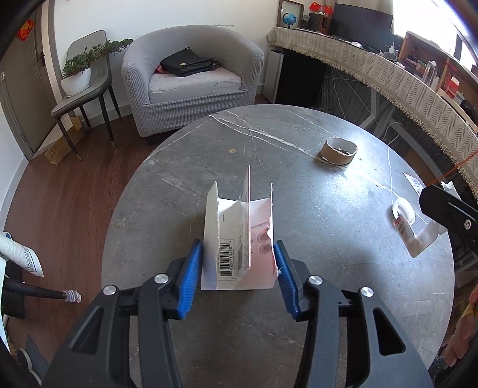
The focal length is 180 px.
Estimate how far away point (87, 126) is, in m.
1.061
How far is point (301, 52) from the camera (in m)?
0.895
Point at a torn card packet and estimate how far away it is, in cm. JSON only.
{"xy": [239, 238], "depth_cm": 12.4}
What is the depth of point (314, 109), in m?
1.366
